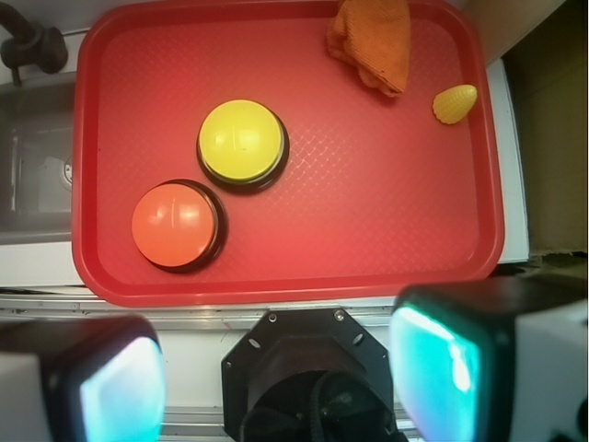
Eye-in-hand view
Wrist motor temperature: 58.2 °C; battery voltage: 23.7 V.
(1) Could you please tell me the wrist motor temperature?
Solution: The wrist motor temperature is 58.2 °C.
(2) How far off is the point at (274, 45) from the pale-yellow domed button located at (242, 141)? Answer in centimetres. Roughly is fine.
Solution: About 13cm.
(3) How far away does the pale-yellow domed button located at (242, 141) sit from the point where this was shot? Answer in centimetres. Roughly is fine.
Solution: About 26cm.
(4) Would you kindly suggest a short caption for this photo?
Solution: Robot gripper over a play kitchen
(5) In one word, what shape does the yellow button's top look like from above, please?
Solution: Round
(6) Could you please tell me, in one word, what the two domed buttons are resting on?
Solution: Tray
